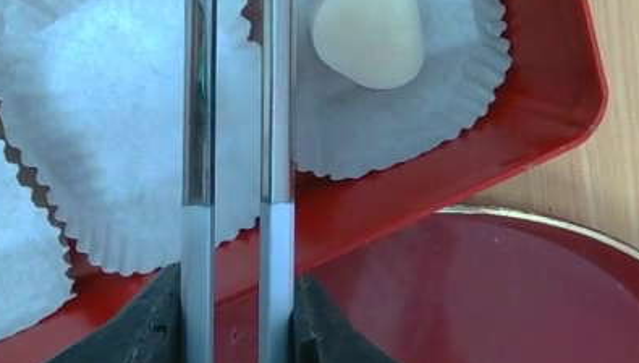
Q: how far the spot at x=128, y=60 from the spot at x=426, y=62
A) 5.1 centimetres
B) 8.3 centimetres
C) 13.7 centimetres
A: B) 8.3 centimetres
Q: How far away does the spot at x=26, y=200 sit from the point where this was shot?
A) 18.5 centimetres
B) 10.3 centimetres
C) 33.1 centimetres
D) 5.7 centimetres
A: A) 18.5 centimetres
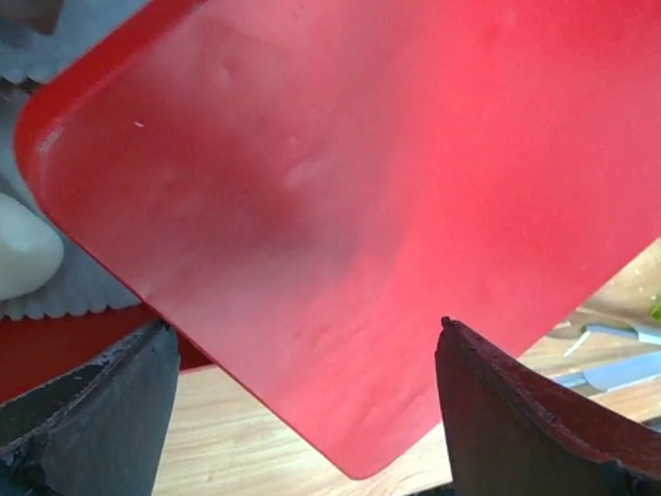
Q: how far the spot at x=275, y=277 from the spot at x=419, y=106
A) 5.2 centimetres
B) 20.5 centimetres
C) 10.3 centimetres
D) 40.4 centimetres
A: A) 5.2 centimetres
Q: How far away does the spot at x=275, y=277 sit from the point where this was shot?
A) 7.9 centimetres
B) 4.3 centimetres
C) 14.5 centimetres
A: C) 14.5 centimetres
